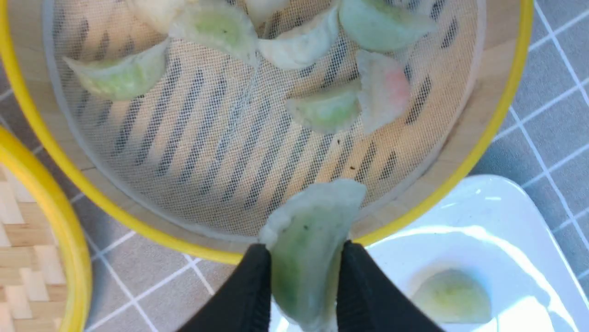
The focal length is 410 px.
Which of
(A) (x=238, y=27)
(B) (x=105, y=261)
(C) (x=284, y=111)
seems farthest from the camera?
(B) (x=105, y=261)

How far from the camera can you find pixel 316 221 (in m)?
0.109

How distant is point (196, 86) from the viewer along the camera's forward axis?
0.783 ft

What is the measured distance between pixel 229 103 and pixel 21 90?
3.96 inches

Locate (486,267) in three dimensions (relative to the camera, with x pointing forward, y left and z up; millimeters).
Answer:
(281, -128, -65)

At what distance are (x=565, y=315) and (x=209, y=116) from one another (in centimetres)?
27.2

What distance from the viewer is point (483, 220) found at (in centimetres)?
27.6

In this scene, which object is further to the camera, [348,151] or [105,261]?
[105,261]

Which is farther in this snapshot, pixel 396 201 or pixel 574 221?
pixel 574 221

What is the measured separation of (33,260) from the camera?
253 millimetres

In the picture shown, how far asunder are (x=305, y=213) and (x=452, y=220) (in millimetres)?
195

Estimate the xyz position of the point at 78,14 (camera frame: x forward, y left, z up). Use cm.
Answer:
(23.0, 12.0, 8.6)

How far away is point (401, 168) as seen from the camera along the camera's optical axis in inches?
9.84

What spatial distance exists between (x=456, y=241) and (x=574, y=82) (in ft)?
0.431

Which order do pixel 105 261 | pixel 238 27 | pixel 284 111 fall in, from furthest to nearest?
pixel 105 261 > pixel 284 111 > pixel 238 27

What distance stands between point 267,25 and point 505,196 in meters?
0.180

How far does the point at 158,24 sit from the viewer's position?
0.720 feet

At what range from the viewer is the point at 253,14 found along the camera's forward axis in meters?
0.223

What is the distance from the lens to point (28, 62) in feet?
0.660

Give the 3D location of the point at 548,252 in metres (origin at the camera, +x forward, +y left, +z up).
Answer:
(0.272, -0.164, -0.053)

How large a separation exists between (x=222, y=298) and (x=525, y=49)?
0.199m

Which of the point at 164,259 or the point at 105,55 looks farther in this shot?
the point at 164,259

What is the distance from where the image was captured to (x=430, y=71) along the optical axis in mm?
244
